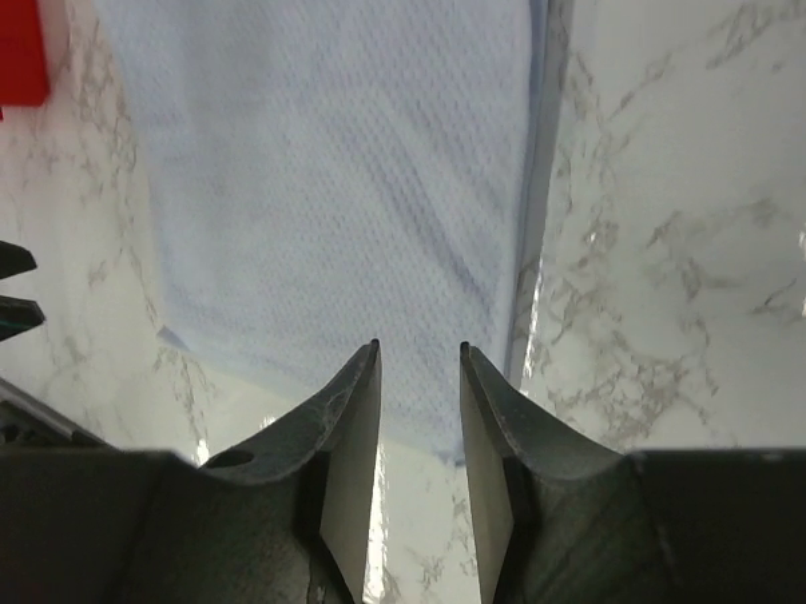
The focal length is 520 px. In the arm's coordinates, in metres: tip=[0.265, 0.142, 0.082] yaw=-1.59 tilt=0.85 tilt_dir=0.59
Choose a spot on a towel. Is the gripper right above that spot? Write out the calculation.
Towel: at (328, 110)
Going straight down, the gripper lands at: (515, 307)
Gap right in the picture ≈ -0.093 m
Gap up in the picture ≈ 0.080 m
Picture right, in the arm's axes = (cos(yaw), sin(yaw)) = (cos(-1.59), sin(-1.59)) = (-0.019, -1.000)
Picture up, in the arm's axes = (-sin(yaw), cos(yaw)) = (1.000, -0.019)
Move = gap right · picture right + gap up · picture up = -0.093 · (-0.019, -1.000) + 0.080 · (1.000, -0.019) = (0.082, 0.091) m
New position = tip + move = (0.265, 0.142) + (0.082, 0.091) = (0.347, 0.233) m
Length of the move = √(0.082² + 0.091²) = 0.122 m
Lined up (within 0.02 m)? 0.122 ≥ 0.02, so no
